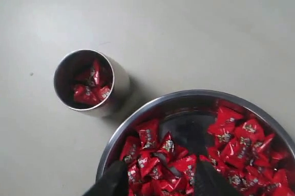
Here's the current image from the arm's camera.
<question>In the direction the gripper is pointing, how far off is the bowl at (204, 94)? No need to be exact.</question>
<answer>approx. 0.17m</answer>
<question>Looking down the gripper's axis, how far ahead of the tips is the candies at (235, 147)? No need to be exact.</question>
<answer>approx. 0.15m</answer>
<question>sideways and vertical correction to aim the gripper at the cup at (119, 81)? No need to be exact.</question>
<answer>left 0.04m / up 0.01m</answer>
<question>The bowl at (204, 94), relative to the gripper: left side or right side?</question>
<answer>right</answer>
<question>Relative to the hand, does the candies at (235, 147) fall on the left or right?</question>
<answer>right</answer>
